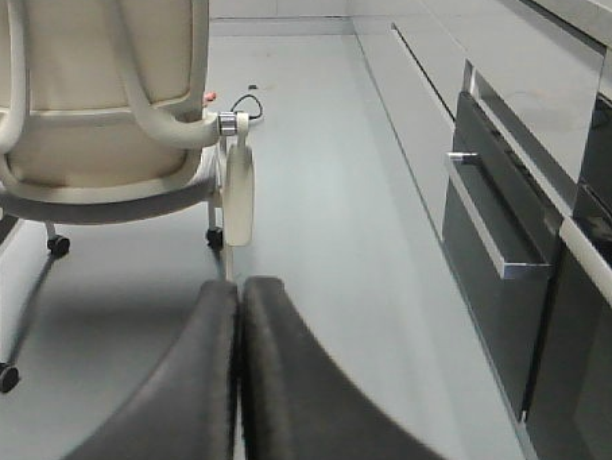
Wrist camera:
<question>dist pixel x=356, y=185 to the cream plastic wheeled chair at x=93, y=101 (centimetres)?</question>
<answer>125.2</answer>
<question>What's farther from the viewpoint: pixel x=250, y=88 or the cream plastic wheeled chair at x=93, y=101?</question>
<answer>pixel x=250, y=88</answer>
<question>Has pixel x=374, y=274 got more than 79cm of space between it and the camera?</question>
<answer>yes</answer>
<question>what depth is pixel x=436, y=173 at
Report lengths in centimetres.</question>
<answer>180.0</answer>
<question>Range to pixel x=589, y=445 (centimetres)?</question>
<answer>95.3</answer>
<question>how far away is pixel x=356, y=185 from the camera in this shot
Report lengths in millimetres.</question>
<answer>2193</answer>
